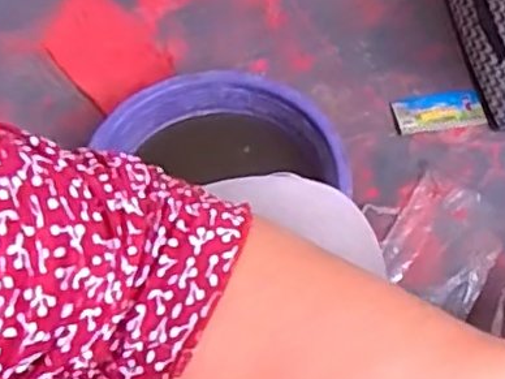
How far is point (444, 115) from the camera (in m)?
0.994
